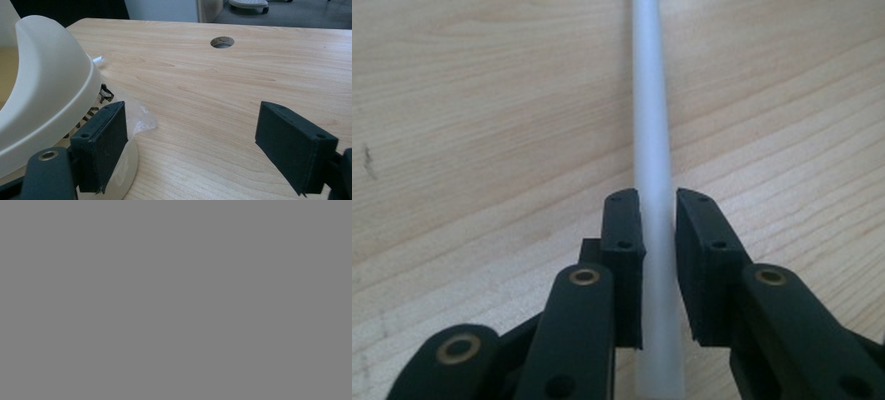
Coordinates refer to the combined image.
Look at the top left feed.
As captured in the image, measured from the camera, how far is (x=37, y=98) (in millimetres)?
97

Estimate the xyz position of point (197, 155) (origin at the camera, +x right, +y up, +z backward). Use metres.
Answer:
(0.026, -0.066, -0.215)

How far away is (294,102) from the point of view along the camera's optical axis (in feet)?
0.796

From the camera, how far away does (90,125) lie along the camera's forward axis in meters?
0.072

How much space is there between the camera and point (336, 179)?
0.201 ft

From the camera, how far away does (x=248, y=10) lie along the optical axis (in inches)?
68.91

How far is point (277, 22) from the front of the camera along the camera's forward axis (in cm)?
150.6

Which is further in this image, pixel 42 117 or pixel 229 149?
pixel 229 149

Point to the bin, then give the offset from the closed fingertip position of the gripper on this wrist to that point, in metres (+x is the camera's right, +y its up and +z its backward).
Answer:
(42, 83), offset (-0.082, 0.015, 0.013)

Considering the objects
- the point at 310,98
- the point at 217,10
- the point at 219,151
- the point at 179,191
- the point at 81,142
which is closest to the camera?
the point at 81,142

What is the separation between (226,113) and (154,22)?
14.87 inches

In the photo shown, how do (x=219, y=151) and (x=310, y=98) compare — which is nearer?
(x=219, y=151)

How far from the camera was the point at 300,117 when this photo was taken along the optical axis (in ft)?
0.252

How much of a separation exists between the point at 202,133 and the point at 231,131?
0.117 ft

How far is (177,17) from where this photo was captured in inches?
62.63

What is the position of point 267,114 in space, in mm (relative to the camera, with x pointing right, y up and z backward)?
(44, -7, -87)

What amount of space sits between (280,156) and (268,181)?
12.8 cm

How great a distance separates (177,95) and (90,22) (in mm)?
502
